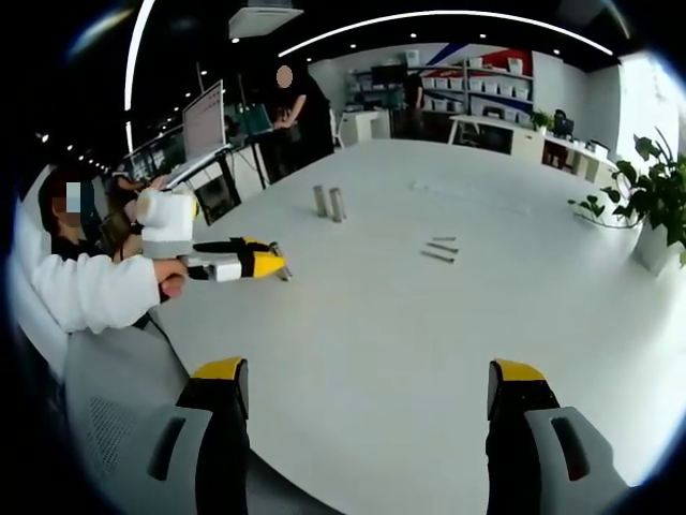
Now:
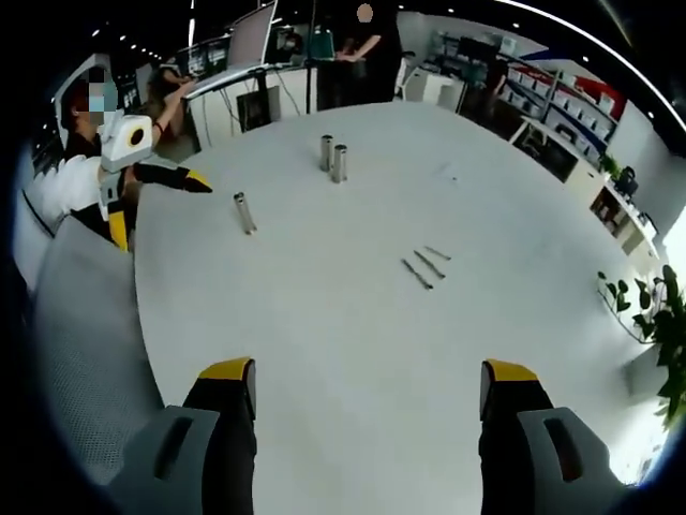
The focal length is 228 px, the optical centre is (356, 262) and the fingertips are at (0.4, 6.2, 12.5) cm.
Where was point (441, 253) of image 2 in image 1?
[447, 238]
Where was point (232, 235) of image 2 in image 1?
[271, 287]
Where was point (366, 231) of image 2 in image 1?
[383, 245]
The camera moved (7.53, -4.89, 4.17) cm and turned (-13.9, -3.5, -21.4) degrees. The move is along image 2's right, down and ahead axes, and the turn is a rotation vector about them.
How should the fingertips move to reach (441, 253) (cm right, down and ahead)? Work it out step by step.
Match in image 1: (447, 238)
Lens distortion: too large to triangulate
Depth ~ 29.3 cm
Right of the camera ~ 11.4 cm
Down from the camera ~ -1.2 cm
From the fingertips = (right, down, depth) - fingertips = (11.4, -1.2, 29.3) - (0.4, 6.2, 12.5) = (11.0, -7.4, 16.8) cm
Would the fingertips close on that exact spot? no
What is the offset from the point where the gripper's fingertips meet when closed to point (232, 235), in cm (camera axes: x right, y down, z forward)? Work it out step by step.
Match in image 1: (271, 287)
Lens distortion: too large to triangulate
Depth ~ 28.1 cm
Right of the camera ~ -17.4 cm
Down from the camera ~ -3.7 cm
From the fingertips = (right, down, depth) - fingertips = (-17.4, -3.7, 28.1) - (0.4, 6.2, 12.5) = (-17.8, -9.9, 15.6) cm
Would the fingertips close on that exact spot? no
